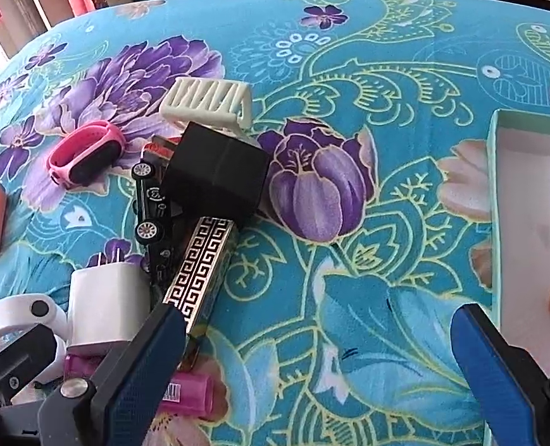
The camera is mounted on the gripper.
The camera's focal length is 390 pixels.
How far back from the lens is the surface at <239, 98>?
21 cm from the camera.

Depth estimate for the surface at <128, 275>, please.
It's about 18 cm away.

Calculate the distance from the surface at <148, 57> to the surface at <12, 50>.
They're about 136 cm apart.

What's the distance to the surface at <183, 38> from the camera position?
35 cm or so.

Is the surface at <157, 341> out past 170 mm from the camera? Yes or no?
No.

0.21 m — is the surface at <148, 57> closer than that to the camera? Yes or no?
No.

